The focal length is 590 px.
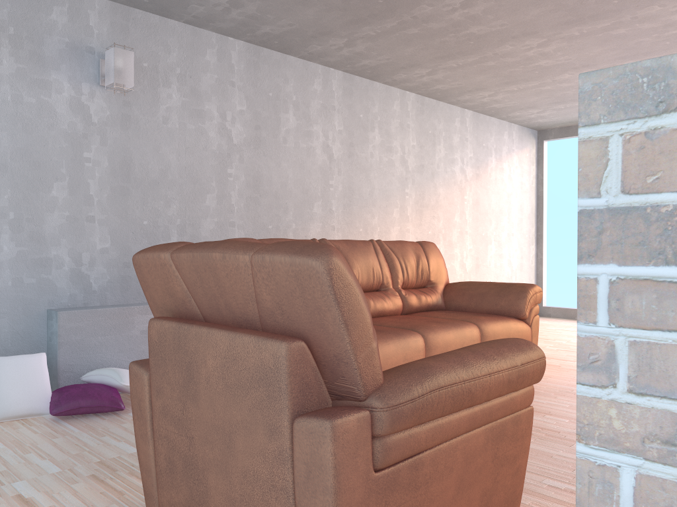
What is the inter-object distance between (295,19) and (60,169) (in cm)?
183

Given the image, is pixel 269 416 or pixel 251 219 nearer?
pixel 269 416

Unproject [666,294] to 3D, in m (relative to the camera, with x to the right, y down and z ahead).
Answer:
(0.26, 0.03, 0.47)

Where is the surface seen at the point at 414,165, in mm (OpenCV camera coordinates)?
(766, -893, 5931)

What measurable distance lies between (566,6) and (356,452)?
356cm

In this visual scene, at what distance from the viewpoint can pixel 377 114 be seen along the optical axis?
5.53 m

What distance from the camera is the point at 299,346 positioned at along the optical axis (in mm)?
1287

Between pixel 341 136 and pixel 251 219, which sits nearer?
pixel 251 219

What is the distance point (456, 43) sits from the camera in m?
4.47

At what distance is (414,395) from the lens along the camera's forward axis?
1320 millimetres

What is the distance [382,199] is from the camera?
18.3ft

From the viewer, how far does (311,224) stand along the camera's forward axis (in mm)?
4954

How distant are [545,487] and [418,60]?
3.66m

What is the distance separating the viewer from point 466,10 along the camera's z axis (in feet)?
12.6

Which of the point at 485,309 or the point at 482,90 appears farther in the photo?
the point at 482,90

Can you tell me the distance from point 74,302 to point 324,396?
2.74 meters

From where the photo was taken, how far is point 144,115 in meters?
3.89

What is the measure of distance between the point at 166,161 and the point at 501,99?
3722mm

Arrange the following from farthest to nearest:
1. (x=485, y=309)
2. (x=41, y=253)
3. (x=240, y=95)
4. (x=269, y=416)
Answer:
(x=240, y=95)
(x=485, y=309)
(x=41, y=253)
(x=269, y=416)

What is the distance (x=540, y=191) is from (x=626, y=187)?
7.71m

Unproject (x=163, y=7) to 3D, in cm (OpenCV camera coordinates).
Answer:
(-114, -161, 382)

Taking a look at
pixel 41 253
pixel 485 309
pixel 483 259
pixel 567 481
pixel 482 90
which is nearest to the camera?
pixel 567 481

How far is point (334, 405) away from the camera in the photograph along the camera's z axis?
1354 mm
